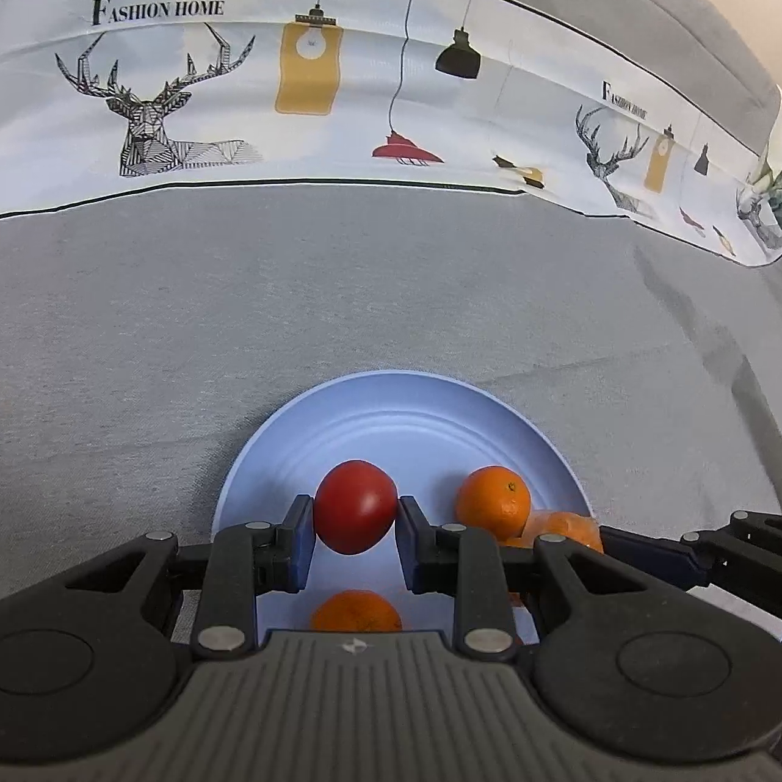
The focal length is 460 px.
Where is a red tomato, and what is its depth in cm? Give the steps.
Pixel: (355, 508)
Edge pixels: (327, 547), (380, 469)
Size in the image = √((380 - 327)² + (547 - 469)²) = 94 px
Physical size ≈ 3.1 cm
Distance from the camera = focal length · physical size / size in the image = 460 · 3.1 / 94 = 15.2 cm
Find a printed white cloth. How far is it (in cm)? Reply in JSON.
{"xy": [309, 99], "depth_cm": 38.3}
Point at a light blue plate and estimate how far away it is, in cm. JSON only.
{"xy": [401, 404], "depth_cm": 24.1}
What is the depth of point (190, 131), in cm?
34.8
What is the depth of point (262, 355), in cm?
25.2
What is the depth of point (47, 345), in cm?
21.4
